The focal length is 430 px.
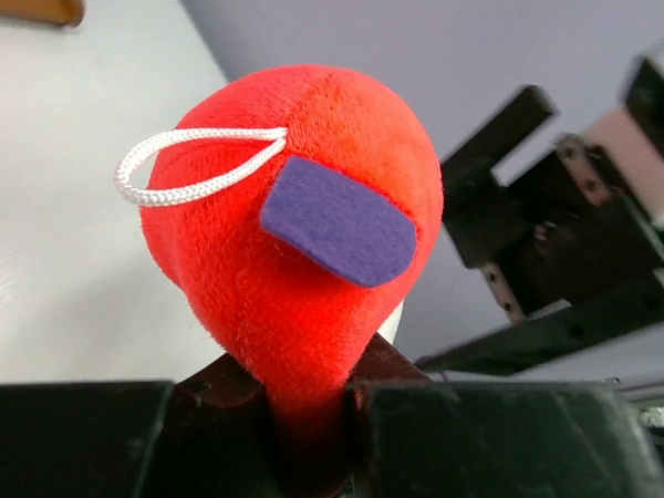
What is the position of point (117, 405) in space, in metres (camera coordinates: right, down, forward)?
(-0.016, 0.012, 0.033)

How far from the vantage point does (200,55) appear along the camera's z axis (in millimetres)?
618

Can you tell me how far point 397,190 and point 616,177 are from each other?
0.607 feet

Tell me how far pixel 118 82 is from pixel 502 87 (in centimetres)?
46.5

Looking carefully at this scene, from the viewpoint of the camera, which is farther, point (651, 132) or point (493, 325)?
point (493, 325)

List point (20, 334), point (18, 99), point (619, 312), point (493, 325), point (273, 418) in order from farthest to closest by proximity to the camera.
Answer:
point (493, 325) > point (18, 99) > point (20, 334) > point (619, 312) > point (273, 418)

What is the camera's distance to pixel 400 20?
0.574m

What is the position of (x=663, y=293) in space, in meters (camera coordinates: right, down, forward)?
(0.139, 0.019, 0.177)

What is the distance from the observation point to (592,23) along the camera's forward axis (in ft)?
1.640

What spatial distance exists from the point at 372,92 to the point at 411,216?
27 mm

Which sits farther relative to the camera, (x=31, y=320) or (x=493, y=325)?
(x=493, y=325)

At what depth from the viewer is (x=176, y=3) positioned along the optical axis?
617 millimetres

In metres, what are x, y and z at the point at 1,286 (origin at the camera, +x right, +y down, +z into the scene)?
(-0.239, 0.027, 0.313)

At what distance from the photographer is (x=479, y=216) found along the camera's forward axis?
26.1 centimetres

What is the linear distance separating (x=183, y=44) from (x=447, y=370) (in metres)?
0.570

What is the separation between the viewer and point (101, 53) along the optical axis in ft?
1.540

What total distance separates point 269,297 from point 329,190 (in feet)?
0.065

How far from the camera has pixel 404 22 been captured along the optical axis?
22.57 inches

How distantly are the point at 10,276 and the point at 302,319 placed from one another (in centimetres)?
34.1

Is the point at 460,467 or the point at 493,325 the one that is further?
the point at 493,325

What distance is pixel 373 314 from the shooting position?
0.251 feet

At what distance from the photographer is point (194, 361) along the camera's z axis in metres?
0.424

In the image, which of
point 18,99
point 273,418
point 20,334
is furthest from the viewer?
point 18,99
